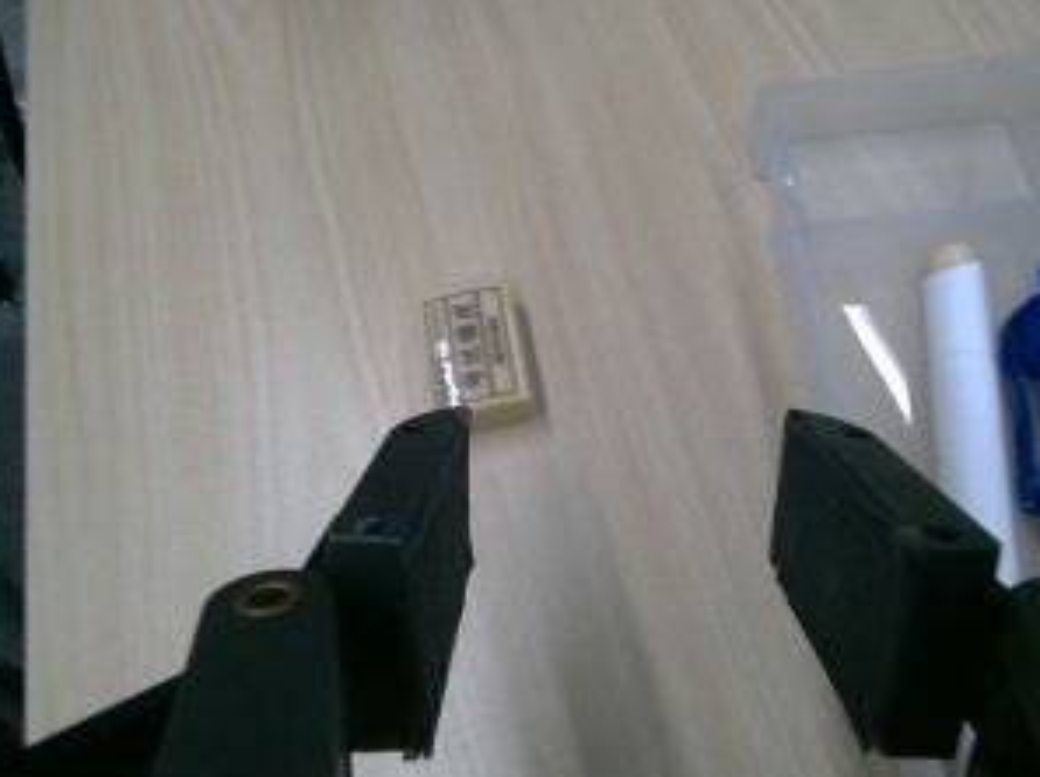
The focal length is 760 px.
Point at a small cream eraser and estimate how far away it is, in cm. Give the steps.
Location: (474, 337)
Opposite edges: (463, 289), (490, 426)
Apparent size = √((490 − 463)² + (426 − 289)²) = 140 px
Physical size ≈ 3.2 cm
Distance from the camera = focal length × physical size / apparent size = 760 × 3.2 / 140 = 17.4 cm
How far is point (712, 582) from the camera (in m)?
0.16
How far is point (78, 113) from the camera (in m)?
0.22
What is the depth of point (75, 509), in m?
0.17
